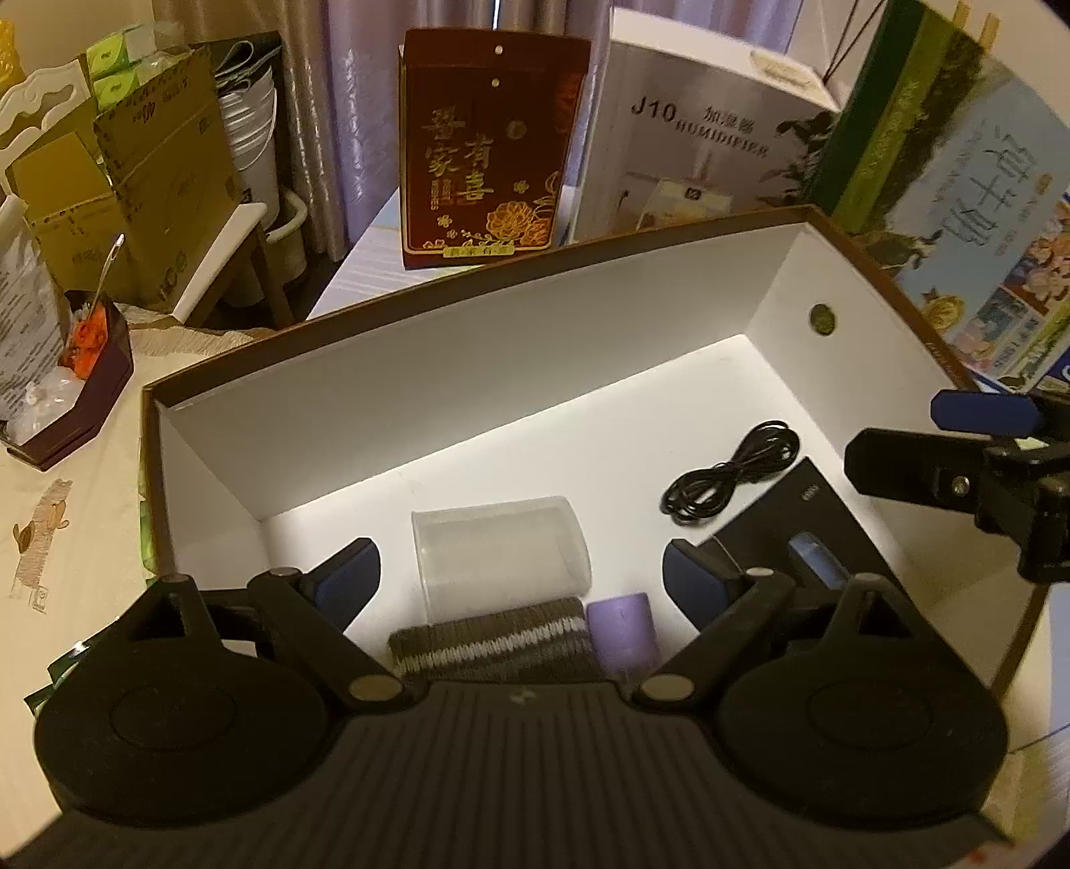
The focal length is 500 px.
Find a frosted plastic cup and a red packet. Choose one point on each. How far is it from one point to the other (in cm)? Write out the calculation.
Frosted plastic cup: pixel (485, 559), depth ≈ 20.6 cm
Red packet: pixel (488, 101), depth ≈ 24.0 cm
Difference in the image plane ≈ 24.1 cm
Depth difference = 24.0 - 20.6 = 3.4 cm
Total distance = √(difference in the image plane² + depth difference²) = √(24.1² + 3.4²) = 24.3 cm
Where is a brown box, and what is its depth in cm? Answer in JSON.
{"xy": [165, 185], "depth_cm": 63.6}
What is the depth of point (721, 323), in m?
0.302
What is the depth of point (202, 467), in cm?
16.7
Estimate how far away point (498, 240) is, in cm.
32.7
